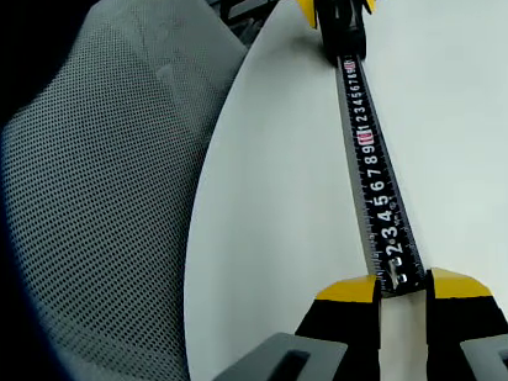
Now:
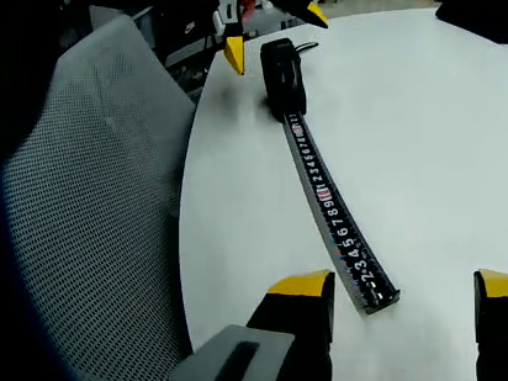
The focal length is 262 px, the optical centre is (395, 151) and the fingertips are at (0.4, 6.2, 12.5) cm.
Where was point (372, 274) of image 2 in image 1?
[402, 248]
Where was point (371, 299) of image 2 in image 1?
[390, 280]
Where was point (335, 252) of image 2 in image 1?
[363, 210]
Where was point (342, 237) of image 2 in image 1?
[375, 192]
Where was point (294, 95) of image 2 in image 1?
[351, 35]
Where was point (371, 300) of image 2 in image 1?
[390, 282]
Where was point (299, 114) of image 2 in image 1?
[356, 57]
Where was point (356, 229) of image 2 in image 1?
[395, 186]
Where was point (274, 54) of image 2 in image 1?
out of view
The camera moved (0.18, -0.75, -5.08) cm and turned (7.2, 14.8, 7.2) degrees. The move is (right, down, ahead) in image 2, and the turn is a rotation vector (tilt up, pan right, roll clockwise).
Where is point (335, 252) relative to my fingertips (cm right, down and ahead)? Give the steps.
In image 1: (363, 210)
Lens distortion: too large to triangulate
Depth by eye ≈ 17.1 cm
Right of the camera ≈ -4.2 cm
Down from the camera ≈ 7.1 cm
From the fingertips = (right, down, depth) - fingertips = (-4.2, 7.1, 17.1) - (0.4, 6.2, 12.5) = (-4.6, 0.9, 4.6) cm
If I closed now, would that point be between the fingertips? no
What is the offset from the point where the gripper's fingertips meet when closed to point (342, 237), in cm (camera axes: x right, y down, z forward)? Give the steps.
In image 1: (375, 192)
Lens distortion: too large to triangulate
Depth by eye ≈ 18.0 cm
Right of the camera ≈ -3.9 cm
Down from the camera ≈ 6.2 cm
From the fingertips = (right, down, depth) - fingertips = (-3.9, 6.2, 18.0) - (0.4, 6.2, 12.5) = (-4.3, 0.0, 5.5) cm
If I closed now, would that point be between the fingertips? no
